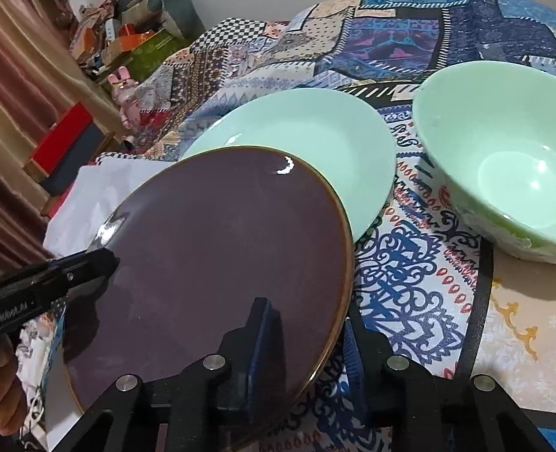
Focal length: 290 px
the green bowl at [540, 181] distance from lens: 4.6 inches.
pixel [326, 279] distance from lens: 4.8 inches.
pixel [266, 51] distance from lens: 23.7 inches.
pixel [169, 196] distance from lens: 7.9 inches.
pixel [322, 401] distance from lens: 4.3 inches.
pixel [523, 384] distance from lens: 2.8 inches.
